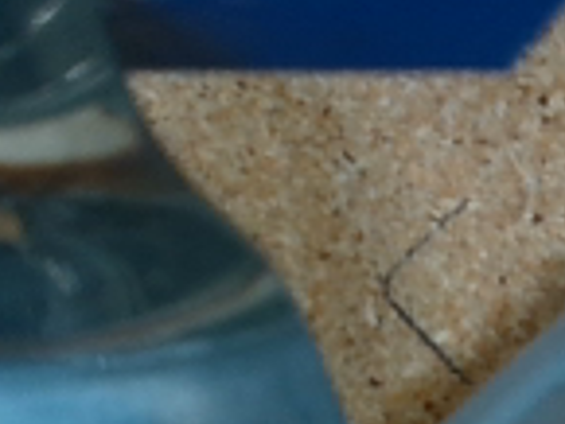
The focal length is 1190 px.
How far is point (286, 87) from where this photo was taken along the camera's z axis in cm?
14.6

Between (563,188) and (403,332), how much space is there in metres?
0.026

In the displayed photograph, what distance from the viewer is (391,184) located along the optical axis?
5.82 inches

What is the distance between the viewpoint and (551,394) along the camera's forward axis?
0.397 feet

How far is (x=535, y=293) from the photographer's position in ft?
0.492

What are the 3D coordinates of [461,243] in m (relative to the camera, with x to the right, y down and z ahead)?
(0.022, 0.004, 0.149)

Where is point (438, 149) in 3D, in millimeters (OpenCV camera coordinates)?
(19, -8, 148)

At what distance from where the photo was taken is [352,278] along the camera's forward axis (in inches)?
5.82

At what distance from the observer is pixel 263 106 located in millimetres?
146

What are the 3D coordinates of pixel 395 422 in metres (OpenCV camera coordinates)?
(0.014, 0.026, 0.149)

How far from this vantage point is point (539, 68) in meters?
0.148

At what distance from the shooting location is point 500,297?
15.0 centimetres

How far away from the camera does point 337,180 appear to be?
0.483ft
